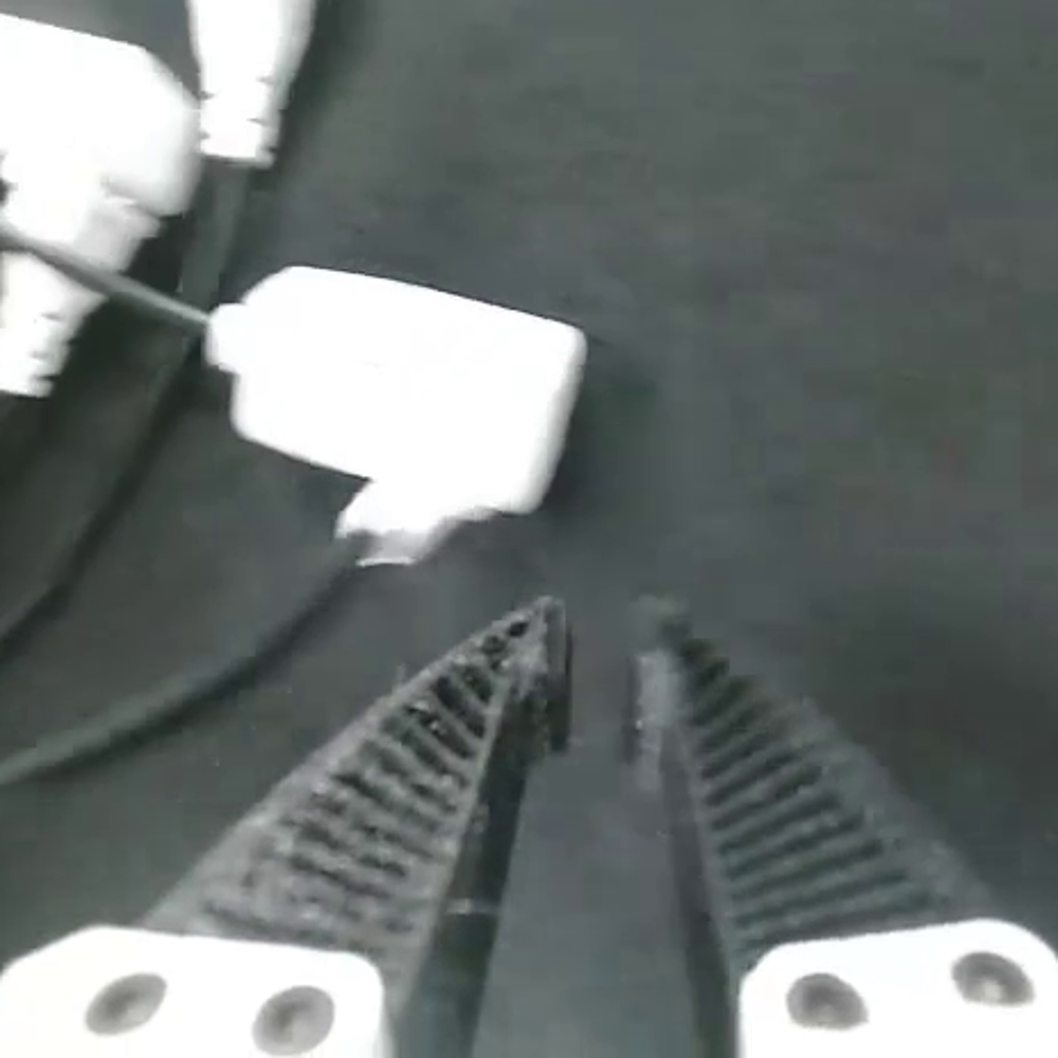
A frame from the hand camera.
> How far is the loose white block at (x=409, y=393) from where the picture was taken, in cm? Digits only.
15.7
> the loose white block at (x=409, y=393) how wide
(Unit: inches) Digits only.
2.1
